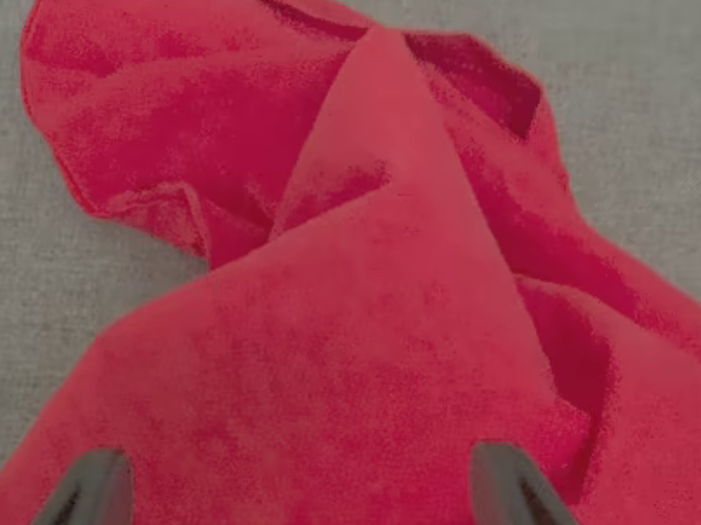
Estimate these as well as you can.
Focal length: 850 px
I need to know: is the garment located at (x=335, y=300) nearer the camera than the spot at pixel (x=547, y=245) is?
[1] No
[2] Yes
2
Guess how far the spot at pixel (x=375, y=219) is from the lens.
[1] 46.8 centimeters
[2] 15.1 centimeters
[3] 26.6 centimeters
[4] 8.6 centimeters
2
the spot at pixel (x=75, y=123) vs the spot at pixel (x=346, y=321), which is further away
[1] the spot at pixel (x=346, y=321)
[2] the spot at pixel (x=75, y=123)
2
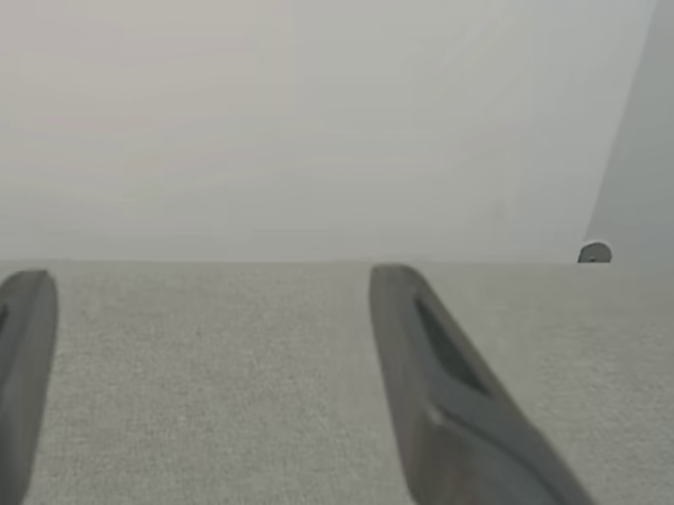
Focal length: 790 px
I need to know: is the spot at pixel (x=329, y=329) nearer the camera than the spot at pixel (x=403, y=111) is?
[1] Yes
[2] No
1
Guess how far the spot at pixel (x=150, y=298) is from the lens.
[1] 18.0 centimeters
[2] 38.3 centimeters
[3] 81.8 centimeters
2
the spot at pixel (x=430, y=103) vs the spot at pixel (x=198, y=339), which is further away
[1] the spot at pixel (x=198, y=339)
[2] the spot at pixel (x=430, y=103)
2
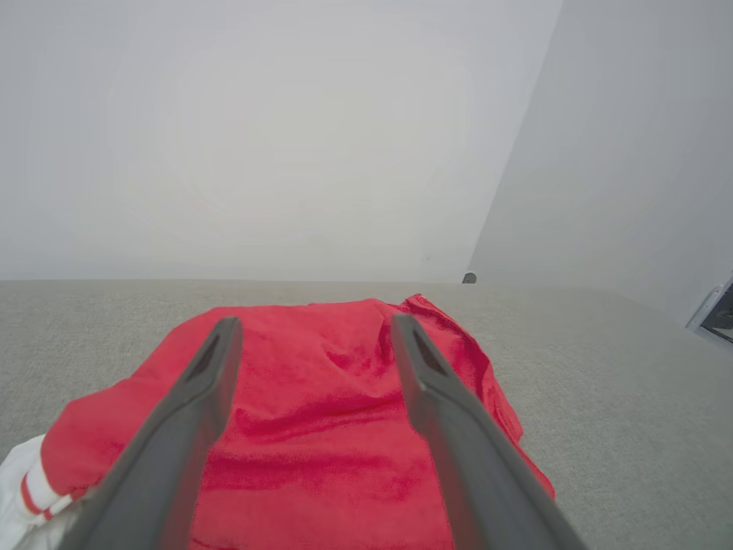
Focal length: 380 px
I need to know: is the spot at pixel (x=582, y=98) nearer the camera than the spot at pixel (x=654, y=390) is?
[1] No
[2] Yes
1
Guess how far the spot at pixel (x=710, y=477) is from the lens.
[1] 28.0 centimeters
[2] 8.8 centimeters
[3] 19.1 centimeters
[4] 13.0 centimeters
1
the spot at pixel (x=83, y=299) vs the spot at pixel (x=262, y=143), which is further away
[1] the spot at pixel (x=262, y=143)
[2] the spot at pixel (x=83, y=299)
1
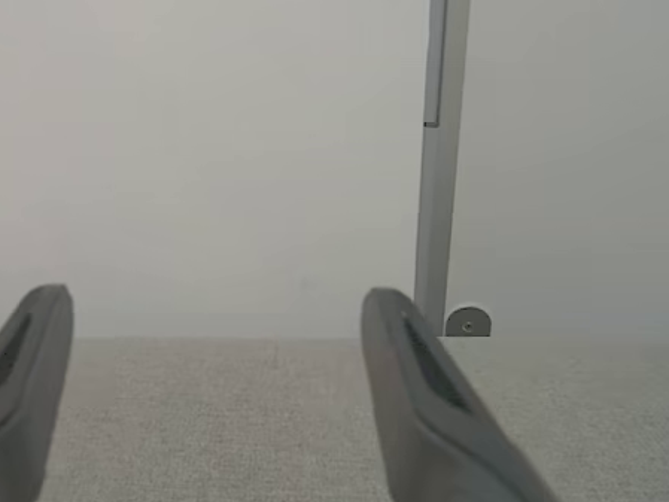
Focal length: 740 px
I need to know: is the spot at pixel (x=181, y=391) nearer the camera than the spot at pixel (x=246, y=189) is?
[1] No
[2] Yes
2
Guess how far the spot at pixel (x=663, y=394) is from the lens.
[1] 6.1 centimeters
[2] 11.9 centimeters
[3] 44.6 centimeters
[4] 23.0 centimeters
3
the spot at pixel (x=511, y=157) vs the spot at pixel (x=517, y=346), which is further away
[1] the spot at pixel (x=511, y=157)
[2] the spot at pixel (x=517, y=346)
1
